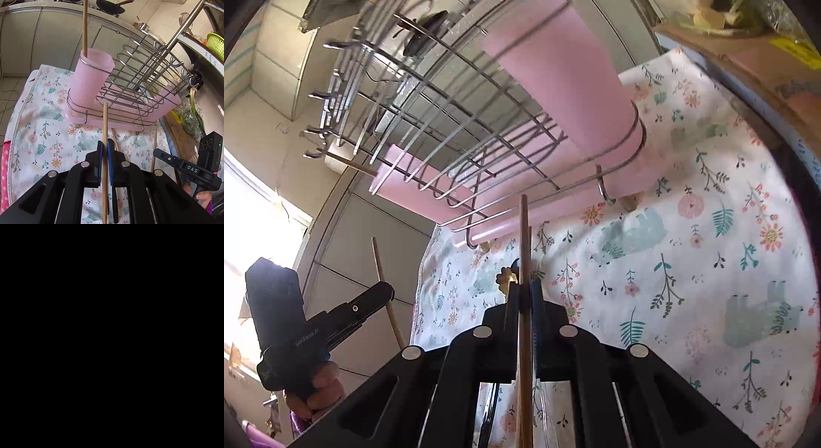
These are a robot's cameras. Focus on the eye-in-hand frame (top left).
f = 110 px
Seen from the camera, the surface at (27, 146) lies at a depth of 15.4 cm.
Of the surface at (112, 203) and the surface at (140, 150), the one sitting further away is the surface at (140, 150).
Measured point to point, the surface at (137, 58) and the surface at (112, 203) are 111.9 cm apart.
